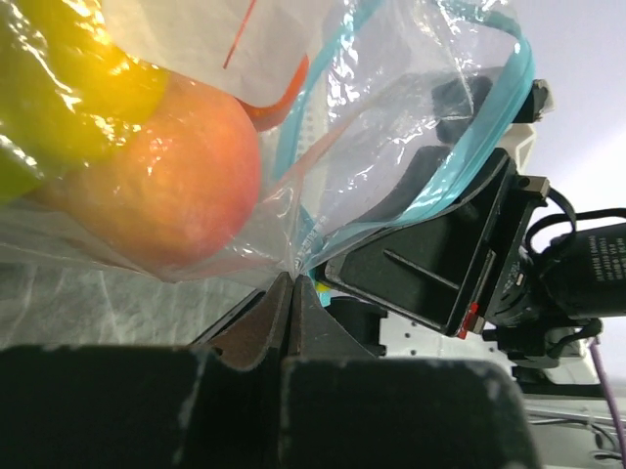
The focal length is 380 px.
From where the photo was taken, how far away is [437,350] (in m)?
0.47

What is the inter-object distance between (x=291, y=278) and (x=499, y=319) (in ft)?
0.61

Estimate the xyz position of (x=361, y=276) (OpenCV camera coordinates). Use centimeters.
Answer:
(2.1, 1.7, 16.5)

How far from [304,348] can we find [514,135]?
8.20 inches

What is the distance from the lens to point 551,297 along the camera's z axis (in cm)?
24.7

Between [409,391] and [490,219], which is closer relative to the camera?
[409,391]

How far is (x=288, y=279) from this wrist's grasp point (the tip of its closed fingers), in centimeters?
1.4

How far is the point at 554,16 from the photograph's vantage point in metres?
0.62

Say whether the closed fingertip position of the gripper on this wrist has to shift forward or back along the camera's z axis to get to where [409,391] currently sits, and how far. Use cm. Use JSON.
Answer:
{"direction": "back", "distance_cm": 11.8}

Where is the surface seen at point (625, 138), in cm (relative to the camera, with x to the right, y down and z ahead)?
(52.5, -16.5, 63.3)

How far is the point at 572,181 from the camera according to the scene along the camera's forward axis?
66.3cm

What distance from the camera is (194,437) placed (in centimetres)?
3.6

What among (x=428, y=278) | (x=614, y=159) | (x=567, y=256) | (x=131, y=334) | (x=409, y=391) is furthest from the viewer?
(x=614, y=159)

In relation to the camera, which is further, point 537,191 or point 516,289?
point 516,289

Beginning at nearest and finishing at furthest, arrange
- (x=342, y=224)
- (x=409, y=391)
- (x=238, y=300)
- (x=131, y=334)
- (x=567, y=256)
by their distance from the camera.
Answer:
(x=409, y=391) < (x=342, y=224) < (x=567, y=256) < (x=131, y=334) < (x=238, y=300)

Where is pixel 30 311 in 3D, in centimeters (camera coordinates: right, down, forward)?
(-13.6, 3.6, 18.4)

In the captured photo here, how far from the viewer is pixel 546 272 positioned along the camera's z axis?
0.24m

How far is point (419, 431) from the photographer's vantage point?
2.9 cm

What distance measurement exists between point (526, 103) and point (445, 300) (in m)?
0.13

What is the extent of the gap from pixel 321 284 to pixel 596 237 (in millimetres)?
182

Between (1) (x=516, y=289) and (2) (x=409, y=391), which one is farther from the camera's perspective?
(1) (x=516, y=289)

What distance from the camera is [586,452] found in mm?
721

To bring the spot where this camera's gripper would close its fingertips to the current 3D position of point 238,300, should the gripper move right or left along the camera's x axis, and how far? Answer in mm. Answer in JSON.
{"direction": "left", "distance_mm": 78}

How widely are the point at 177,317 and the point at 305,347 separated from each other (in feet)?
0.86

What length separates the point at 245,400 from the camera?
0.05 metres

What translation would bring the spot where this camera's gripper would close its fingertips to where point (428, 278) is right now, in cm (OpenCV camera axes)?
(6.3, 0.3, 3.7)

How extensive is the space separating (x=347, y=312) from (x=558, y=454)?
65.0 centimetres
